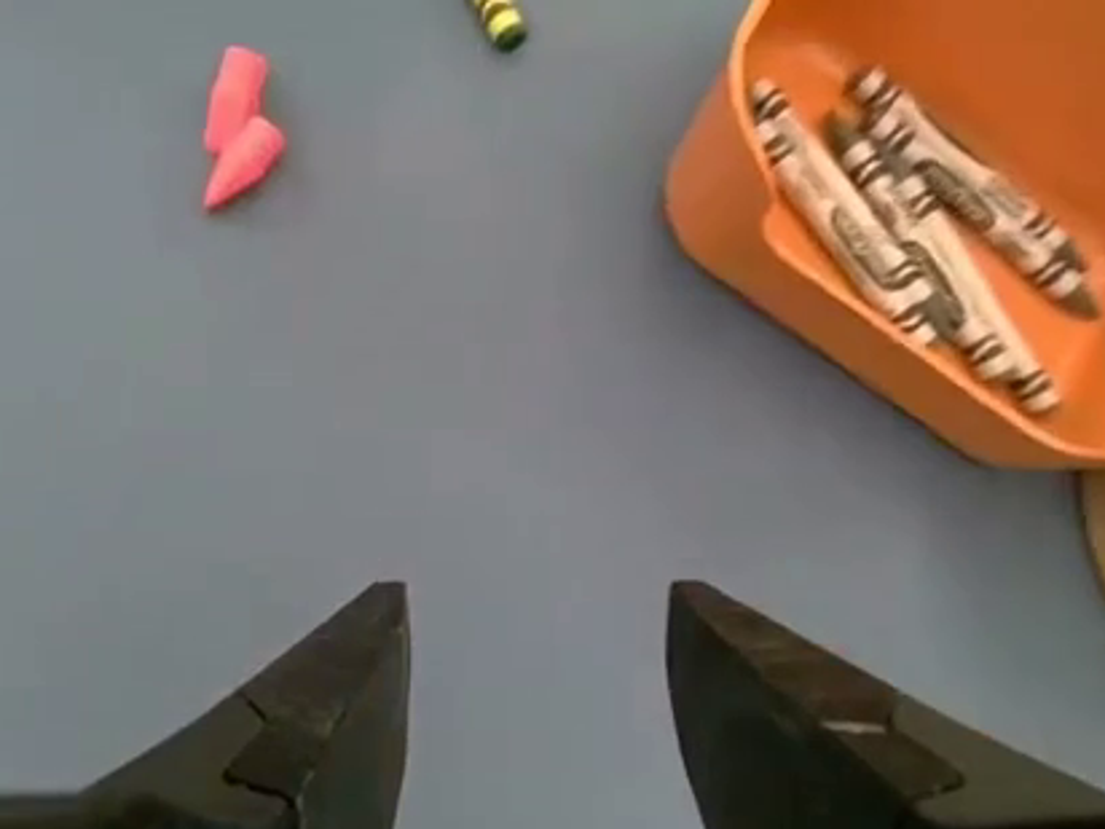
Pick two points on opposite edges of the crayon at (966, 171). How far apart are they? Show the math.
Actual size ≈ 8.5 cm
Opposite edges: (854, 73), (1078, 269)
Size in the image = √((1078 − 854)² + (269 − 73)²) = 298 px
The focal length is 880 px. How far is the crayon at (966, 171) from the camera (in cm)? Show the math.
Distance = focal length × actual size / size in the image = 880 × 8.5 / 298 = 25.1 cm
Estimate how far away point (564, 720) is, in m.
0.22
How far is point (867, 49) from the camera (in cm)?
24.7
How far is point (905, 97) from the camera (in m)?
0.24
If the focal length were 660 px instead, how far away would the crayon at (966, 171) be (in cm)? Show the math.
Distance = focal length × actual size / size in the image = 660 × 8.5 / 298 = 18.8 cm
